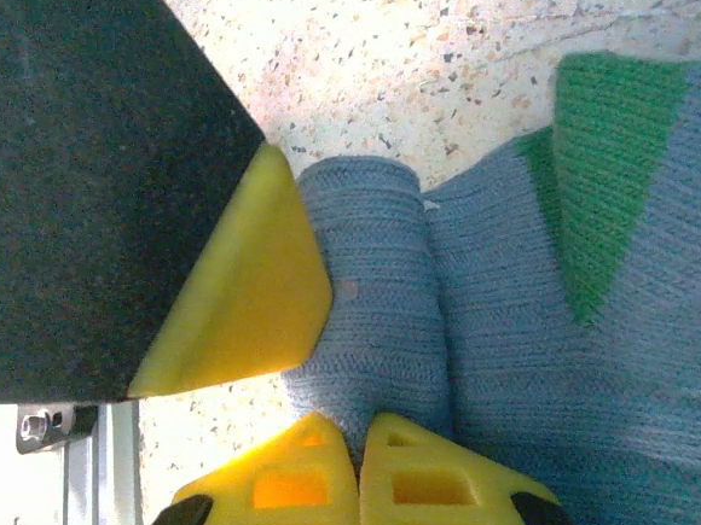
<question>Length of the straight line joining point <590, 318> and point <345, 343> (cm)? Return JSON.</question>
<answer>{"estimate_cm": 4.5}</answer>
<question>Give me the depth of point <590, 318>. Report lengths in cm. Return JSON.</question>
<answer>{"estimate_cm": 8.4}</answer>
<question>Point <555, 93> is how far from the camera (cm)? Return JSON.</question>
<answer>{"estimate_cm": 8.8}</answer>
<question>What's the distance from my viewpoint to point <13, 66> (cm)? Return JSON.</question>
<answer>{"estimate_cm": 4.2}</answer>
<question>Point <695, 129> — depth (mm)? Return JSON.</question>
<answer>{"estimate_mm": 73}</answer>
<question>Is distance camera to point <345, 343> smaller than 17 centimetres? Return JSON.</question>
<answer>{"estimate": true}</answer>
